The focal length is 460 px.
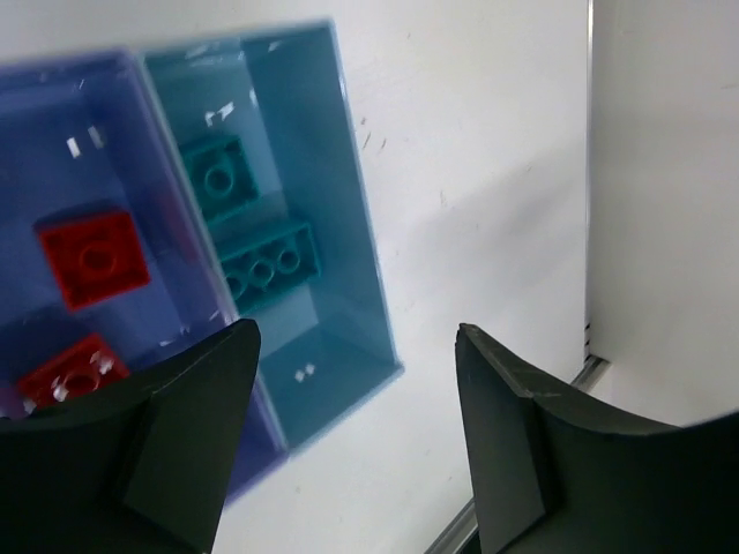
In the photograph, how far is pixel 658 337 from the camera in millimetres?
588

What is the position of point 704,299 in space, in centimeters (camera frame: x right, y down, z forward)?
(39.1, 2.1, 52.3)

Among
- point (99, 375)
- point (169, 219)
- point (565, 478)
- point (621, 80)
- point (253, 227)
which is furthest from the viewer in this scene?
point (621, 80)

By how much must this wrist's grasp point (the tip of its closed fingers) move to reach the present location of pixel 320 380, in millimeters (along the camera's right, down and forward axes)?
(-20, 35, 89)

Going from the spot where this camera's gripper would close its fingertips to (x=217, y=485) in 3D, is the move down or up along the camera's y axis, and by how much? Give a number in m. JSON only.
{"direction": "down", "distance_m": 0.035}

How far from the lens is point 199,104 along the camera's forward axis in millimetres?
207

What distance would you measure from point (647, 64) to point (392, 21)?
1.084 ft

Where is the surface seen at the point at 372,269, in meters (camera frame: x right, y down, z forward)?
(0.001, -0.006, 0.215)

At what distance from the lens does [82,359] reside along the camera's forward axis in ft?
0.59

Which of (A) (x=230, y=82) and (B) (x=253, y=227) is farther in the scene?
(B) (x=253, y=227)

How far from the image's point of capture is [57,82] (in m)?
0.16

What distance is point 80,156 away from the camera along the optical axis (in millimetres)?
181

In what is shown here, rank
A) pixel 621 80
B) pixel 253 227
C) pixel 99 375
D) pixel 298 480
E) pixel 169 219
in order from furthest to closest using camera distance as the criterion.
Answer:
pixel 621 80
pixel 298 480
pixel 253 227
pixel 99 375
pixel 169 219

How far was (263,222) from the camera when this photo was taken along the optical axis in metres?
0.24

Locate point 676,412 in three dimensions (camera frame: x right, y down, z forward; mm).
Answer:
(428, 184, 627)

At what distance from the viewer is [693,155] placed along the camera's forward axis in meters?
0.46

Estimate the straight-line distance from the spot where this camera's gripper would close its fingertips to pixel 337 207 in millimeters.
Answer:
83

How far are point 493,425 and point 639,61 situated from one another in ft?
1.66

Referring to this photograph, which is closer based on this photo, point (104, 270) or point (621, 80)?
point (104, 270)

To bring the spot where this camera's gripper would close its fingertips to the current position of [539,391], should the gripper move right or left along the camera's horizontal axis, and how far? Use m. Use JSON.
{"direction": "right", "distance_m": 0.039}

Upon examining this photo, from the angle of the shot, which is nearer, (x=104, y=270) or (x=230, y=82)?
(x=104, y=270)

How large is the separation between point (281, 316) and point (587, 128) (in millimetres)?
384

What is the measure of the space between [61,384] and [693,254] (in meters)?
0.59

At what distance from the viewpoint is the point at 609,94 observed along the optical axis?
48.9 cm

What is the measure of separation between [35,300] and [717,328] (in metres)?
0.65

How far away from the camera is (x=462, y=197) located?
0.35m

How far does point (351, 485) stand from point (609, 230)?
443 millimetres
